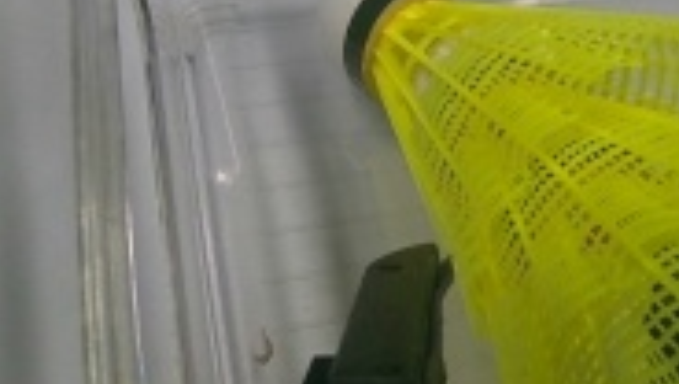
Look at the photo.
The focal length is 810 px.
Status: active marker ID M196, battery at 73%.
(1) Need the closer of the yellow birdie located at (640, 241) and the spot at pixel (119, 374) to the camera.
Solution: The yellow birdie located at (640, 241) is closer to the camera.
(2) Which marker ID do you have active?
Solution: M196
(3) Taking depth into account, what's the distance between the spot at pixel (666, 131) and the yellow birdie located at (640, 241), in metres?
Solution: Roughly 0.021 m in a straight line.
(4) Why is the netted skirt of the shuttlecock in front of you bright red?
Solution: It's yellow, not red.
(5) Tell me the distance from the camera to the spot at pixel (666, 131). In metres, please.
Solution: About 0.096 m from the camera.
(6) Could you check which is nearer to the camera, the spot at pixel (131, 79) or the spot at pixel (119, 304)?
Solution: Looks like the spot at pixel (119, 304).
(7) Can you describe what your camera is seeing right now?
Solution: A yellow badminton shuttlecock is close to the camera on the right, with a dark gripper finger below it and the edge of a clear plastic container on the left.
